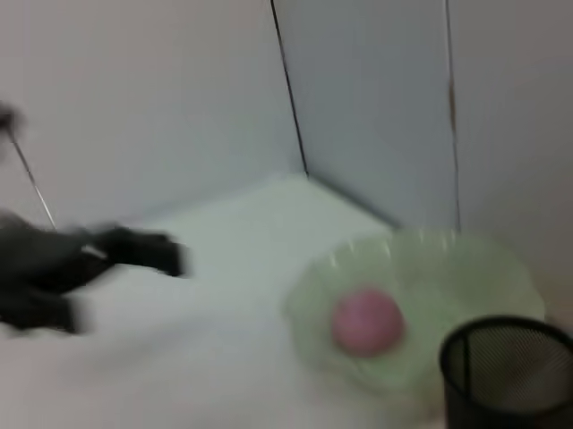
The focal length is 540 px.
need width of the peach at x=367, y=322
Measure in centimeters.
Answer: roughly 6 centimeters
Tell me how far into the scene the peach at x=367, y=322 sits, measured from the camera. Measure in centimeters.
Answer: It's roughly 47 centimeters from the lens.
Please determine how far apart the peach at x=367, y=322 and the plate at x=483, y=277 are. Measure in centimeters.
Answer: Somewhere around 12 centimeters.
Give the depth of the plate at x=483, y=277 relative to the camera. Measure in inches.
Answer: About 20 inches from the camera.
